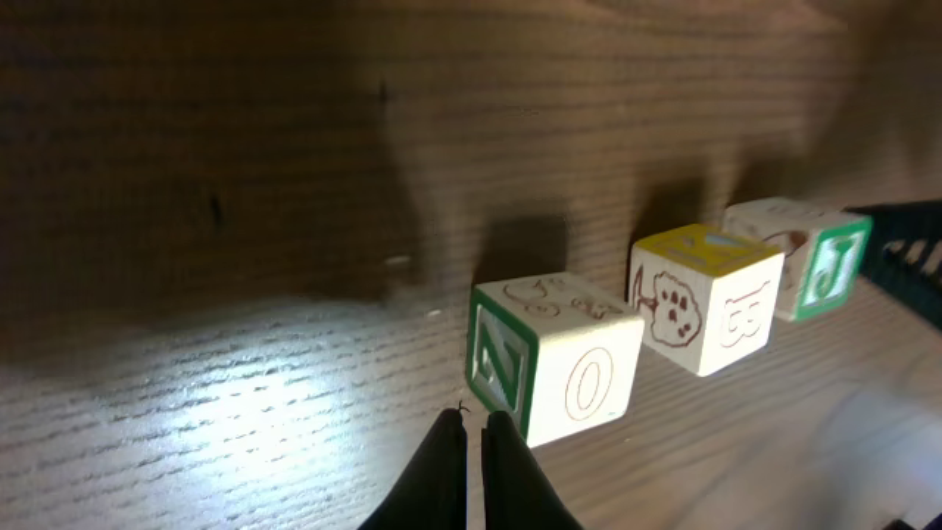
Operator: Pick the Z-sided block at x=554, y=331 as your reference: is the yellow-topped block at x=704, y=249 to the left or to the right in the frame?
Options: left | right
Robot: right
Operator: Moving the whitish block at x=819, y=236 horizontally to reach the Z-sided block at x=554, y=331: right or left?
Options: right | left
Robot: left
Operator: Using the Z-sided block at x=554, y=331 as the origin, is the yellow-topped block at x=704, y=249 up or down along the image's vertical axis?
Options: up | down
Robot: up
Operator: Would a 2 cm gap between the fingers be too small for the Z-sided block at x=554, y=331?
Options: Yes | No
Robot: Yes
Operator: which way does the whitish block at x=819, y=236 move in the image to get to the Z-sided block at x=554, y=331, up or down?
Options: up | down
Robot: down
